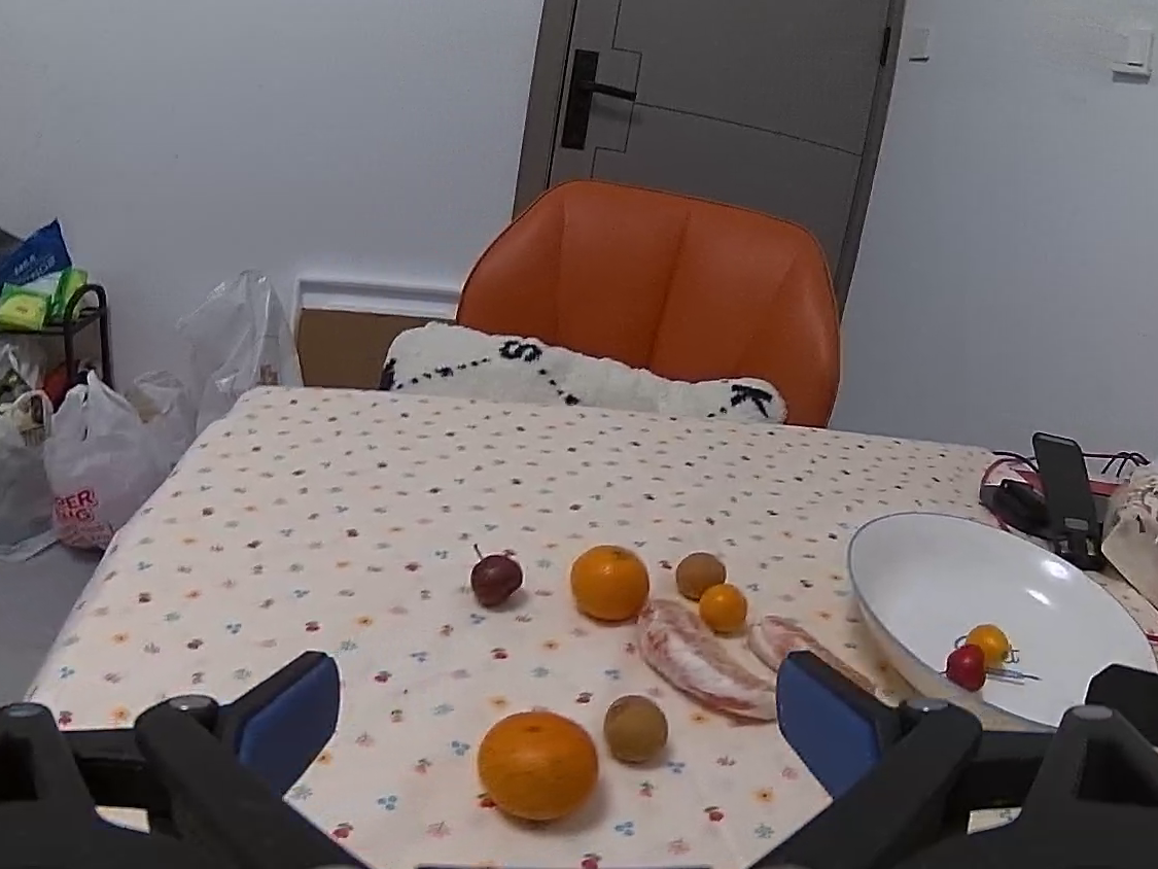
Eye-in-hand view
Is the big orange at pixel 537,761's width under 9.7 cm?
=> yes
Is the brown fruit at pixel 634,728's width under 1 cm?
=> no
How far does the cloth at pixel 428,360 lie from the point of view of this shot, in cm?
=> Roughly 89.3 cm.
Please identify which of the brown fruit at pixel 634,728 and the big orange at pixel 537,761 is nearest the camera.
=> The big orange.
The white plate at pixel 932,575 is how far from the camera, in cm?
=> It's 44.4 cm away.
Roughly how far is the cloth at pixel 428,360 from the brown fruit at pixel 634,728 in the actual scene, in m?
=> approx 0.672 m
